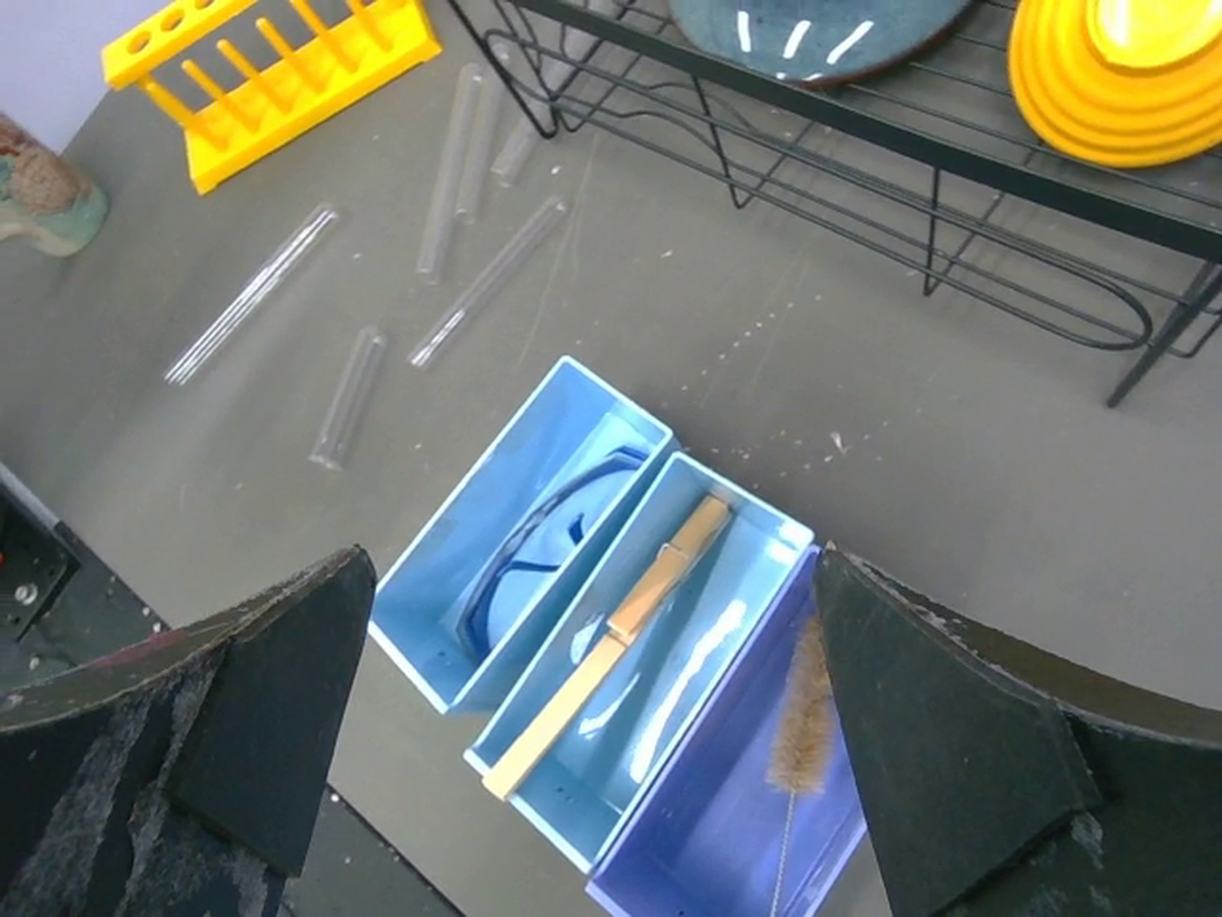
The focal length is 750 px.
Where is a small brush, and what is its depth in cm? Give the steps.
Location: (804, 736)
Edge pixels: (772, 762), (826, 773)
Size in the image = sqrt((826 - 772)^2 + (773 - 762)^2) = 55 px
True size: about 2.2 cm
Distance from the camera = focal length * true size / size in the image = 750 * 2.2 / 55 = 30.0 cm
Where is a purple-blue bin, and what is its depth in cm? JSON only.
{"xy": [697, 851], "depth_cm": 35.4}
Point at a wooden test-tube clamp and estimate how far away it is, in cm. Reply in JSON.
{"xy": [680, 553], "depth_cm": 36.8}
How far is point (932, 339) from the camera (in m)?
0.397
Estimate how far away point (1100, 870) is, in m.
0.066
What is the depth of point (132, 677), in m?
0.083
